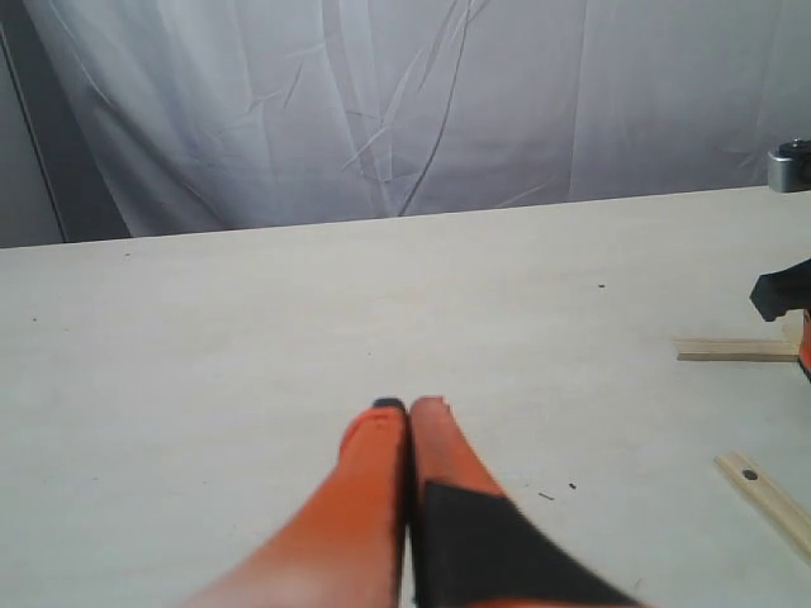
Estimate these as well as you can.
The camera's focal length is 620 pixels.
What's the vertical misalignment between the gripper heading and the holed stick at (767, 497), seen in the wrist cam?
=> Down 16 centimetres
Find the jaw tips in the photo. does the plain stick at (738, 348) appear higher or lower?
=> Higher
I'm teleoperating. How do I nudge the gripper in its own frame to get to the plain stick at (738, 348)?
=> Right 24 centimetres / down 14 centimetres / forward 31 centimetres
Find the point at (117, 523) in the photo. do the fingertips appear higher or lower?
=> Higher
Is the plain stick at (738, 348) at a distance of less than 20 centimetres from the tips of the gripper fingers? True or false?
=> False
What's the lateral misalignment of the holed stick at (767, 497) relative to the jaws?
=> Right 20 centimetres
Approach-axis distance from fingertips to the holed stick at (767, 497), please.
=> 18 centimetres
